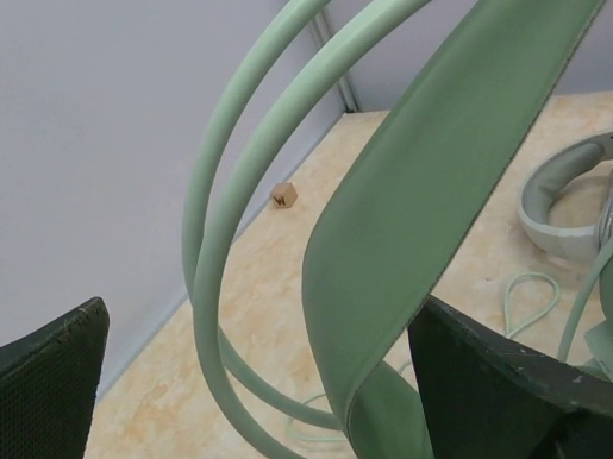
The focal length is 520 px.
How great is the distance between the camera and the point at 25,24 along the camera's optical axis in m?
0.579

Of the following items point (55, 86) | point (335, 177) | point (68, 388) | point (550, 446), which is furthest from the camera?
point (335, 177)

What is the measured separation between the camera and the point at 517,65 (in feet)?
0.323

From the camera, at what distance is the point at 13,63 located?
1.877 feet

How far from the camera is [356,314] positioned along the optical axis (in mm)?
123

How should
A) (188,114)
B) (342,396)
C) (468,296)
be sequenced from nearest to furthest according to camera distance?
(342,396)
(468,296)
(188,114)

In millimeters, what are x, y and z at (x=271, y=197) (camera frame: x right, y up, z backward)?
(-59, 52, -849)

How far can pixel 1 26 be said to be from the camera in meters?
0.560

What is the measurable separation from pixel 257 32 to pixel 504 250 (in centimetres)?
54.3

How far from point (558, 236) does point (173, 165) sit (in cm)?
51.1

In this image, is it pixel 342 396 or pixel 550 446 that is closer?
pixel 550 446

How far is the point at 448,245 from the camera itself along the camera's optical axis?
110mm

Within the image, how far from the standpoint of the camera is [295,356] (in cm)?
58.8

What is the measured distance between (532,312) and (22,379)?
51.2cm

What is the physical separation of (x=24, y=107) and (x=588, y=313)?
2.103ft

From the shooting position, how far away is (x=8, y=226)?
578 mm

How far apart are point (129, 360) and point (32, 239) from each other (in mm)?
222

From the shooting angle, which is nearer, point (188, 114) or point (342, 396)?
point (342, 396)

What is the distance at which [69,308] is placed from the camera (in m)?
0.641

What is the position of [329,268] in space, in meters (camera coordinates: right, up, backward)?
(0.005, -0.009, -0.126)

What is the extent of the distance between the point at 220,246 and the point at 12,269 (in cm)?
58.1

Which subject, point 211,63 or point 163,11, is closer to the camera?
point 163,11

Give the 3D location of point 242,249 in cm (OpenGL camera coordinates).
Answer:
(-10.2, -3.1, -79.9)
